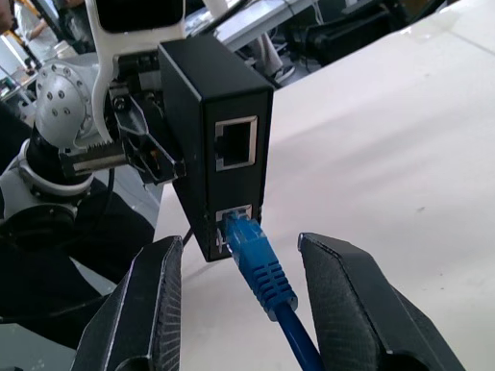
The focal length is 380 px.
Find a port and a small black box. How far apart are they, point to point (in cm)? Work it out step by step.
Port: pixel (235, 134), depth ≈ 10.4 cm
Small black box: pixel (218, 102), depth ≈ 9.7 cm
Offset across the image ≈ 0.8 cm
Depth offset = 10.4 - 9.7 = 0.7 cm
Total distance = √(offset across the image² + depth offset²) = √(0.8² + 0.7²) = 1.1 cm
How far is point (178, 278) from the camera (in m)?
0.11
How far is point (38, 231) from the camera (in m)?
0.34
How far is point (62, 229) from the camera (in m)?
0.35
